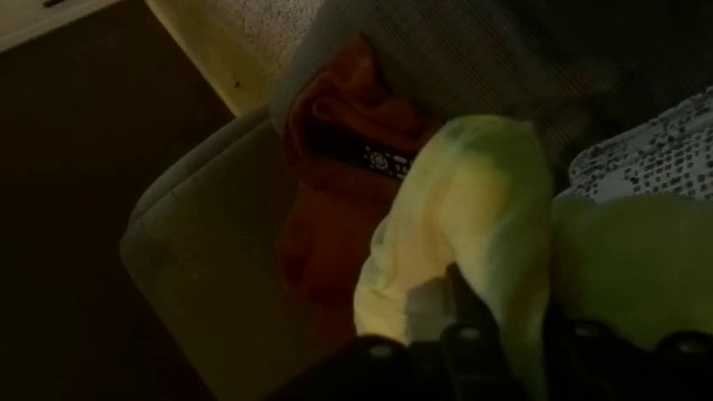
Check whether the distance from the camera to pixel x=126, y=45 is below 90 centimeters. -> no
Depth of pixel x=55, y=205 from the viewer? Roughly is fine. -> about 159 centimeters
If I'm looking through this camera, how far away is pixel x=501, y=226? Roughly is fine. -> about 15 centimeters
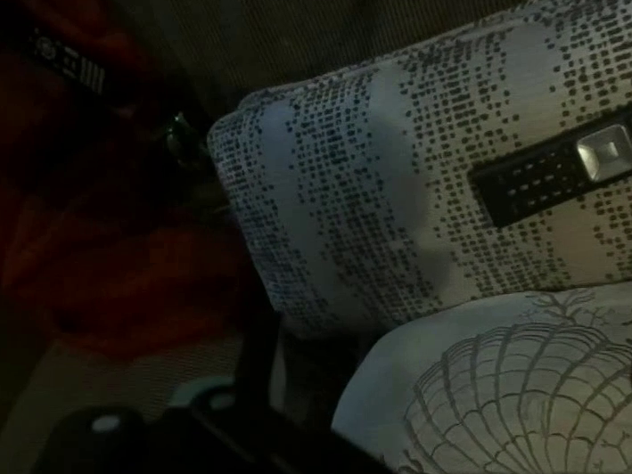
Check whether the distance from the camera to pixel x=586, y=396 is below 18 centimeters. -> no
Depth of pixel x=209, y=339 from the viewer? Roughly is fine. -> about 83 centimeters
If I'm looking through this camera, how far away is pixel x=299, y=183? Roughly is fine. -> about 61 centimeters
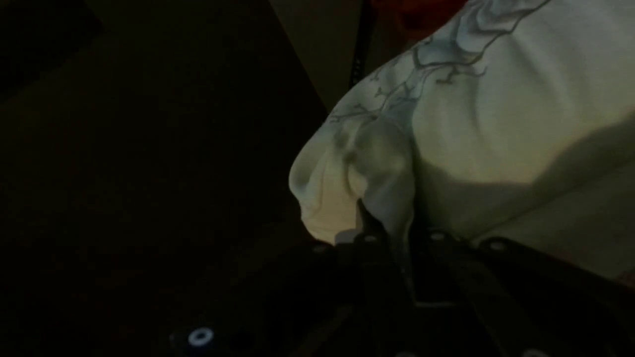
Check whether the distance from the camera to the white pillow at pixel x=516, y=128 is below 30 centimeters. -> yes
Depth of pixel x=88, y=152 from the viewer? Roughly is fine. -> about 153 centimeters
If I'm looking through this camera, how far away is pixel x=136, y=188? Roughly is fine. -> about 160 centimeters
